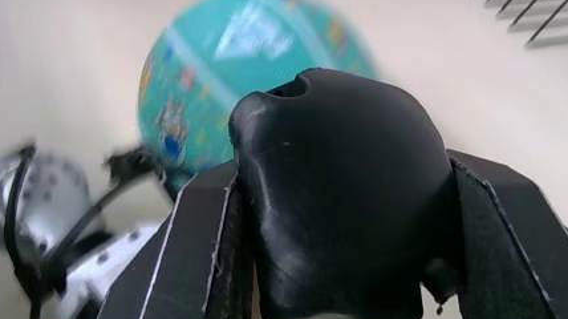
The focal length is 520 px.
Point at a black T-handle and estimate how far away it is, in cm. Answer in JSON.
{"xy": [335, 202], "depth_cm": 7.7}
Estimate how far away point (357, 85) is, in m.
0.092
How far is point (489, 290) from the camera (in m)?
0.071
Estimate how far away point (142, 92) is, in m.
0.352
